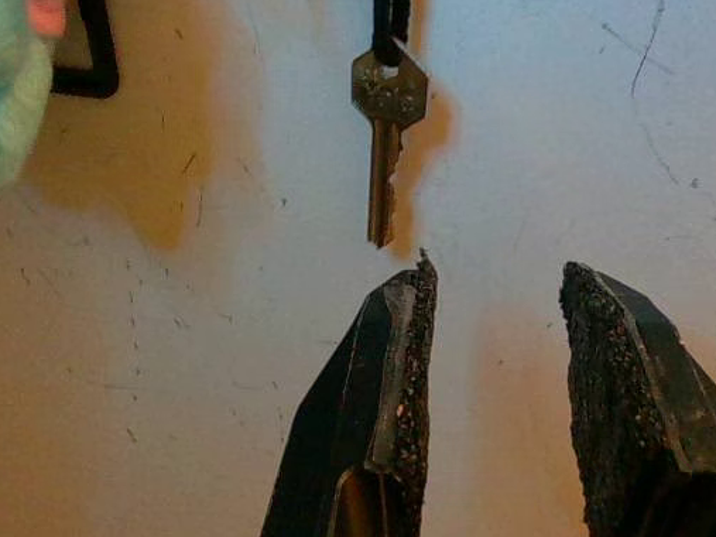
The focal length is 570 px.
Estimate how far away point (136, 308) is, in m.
0.188
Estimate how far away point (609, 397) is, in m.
0.082
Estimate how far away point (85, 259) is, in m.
0.184
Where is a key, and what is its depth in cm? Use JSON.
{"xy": [389, 95], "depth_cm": 14.2}
